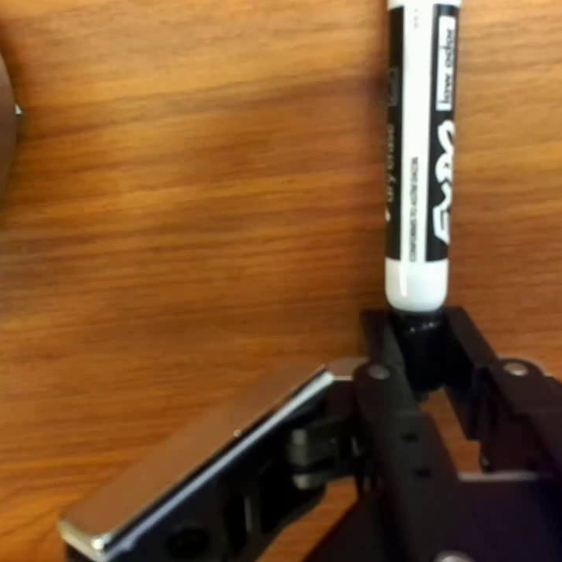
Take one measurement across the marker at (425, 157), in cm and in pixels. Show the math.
Actual size ≈ 1.7 cm
Endpoints: (387, 157), (453, 157)
Size in pixels = 453 − 387 = 66 px
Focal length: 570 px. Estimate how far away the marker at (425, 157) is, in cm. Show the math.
Distance from the camera = focal length × actual size ÷ size in pixels = 570 × 1.7 ÷ 66 = 14.7 cm
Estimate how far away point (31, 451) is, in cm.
20.1
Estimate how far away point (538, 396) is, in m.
0.113
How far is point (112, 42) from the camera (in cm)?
16.5
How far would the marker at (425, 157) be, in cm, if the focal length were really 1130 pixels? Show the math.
Distance from the camera = focal length × actual size ÷ size in pixels = 1130 × 1.7 ÷ 66 = 29.1 cm
